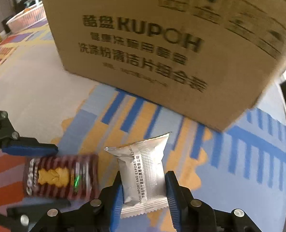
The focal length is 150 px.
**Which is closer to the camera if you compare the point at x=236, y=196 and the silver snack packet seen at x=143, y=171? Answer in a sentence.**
Checking the point at x=236, y=196 against the silver snack packet seen at x=143, y=171, the one with less depth is the silver snack packet seen at x=143, y=171.

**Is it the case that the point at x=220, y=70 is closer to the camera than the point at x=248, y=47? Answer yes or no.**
no

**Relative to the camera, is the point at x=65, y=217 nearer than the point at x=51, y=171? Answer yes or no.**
yes

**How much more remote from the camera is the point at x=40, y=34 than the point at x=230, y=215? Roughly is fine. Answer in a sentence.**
The depth of the point at x=40, y=34 minus the depth of the point at x=230, y=215 comes out to 254 mm.

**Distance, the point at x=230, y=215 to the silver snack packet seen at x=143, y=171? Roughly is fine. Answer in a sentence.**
A straight line from the point at x=230, y=215 to the silver snack packet seen at x=143, y=171 would be 64 mm long.

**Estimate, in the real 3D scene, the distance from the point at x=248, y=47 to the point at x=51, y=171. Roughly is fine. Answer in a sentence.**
Going straight from the point at x=248, y=47 to the point at x=51, y=171 covers 184 mm.

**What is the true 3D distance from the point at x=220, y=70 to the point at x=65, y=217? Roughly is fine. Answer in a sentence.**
Going straight from the point at x=220, y=70 to the point at x=65, y=217 covers 139 mm.

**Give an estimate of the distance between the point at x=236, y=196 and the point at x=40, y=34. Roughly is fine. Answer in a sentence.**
distance from the point at x=236, y=196 to the point at x=40, y=34 is roughly 566 mm

